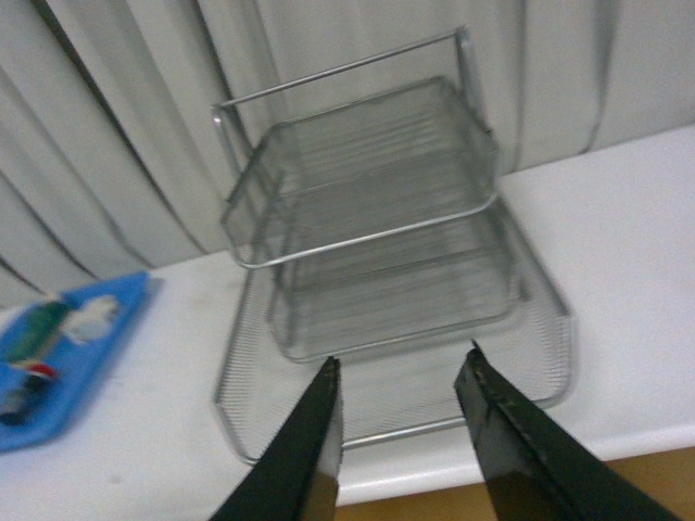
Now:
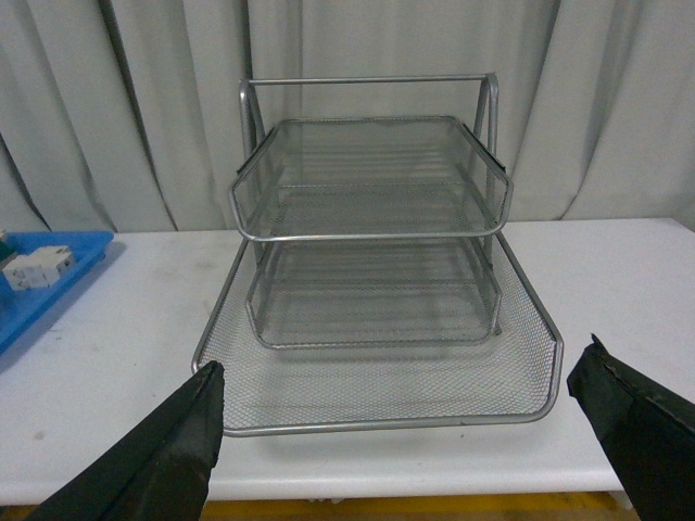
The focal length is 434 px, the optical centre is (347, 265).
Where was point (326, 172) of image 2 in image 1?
[328, 165]
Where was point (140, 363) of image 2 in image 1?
[190, 395]
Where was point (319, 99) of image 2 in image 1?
[302, 97]
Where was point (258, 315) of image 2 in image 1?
[284, 330]
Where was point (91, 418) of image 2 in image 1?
[156, 456]
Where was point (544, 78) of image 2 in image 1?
[532, 8]
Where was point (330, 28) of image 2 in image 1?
[292, 24]
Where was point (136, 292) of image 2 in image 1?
[178, 325]
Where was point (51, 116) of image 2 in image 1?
[66, 181]
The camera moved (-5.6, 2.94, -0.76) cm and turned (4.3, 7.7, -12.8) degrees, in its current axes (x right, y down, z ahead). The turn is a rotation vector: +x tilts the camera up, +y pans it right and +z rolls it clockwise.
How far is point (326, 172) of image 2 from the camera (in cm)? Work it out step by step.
Match in image 1: (328, 165)
Lens distortion: small
With the camera's turn undone = (328, 165) rotated by (-4.3, -7.7, 12.8) degrees = (289, 189)
Shift in x = 289 - 326 = -37 px
Pixels from centre = 289 - 347 = -58 px
Depth = (focal length * move right - pixels from centre * move ahead) / shift = (434 * (-5.6) - (-58) * (-0.76)) / (-37) = (-2430.4 - 44.08) / (-37) = -2474.48 / (-37) = 66.9 cm
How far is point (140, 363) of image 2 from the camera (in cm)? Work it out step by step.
Match in image 1: (190, 395)
Lens distortion: small
With the camera's turn undone = (190, 395) rotated by (-4.3, -7.7, 12.8) degrees = (84, 392)
Shift in x = 84 - 140 = -56 px
Pixels from centre = 84 - 347 = -263 px
Depth = (focal length * move right - pixels from centre * move ahead) / shift = (434 * (-5.6) - (-263) * (-0.76)) / (-56) = (-2430.4 - 199.88) / (-56) = -2630.28 / (-56) = 47.0 cm
